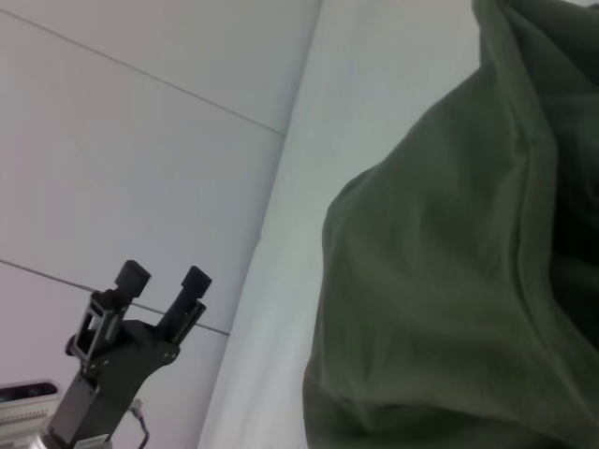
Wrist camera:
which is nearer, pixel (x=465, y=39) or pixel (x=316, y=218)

pixel (x=465, y=39)

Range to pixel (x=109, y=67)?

98.2 centimetres

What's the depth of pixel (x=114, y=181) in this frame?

91.5 centimetres

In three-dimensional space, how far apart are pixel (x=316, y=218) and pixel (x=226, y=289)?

33.7 centimetres

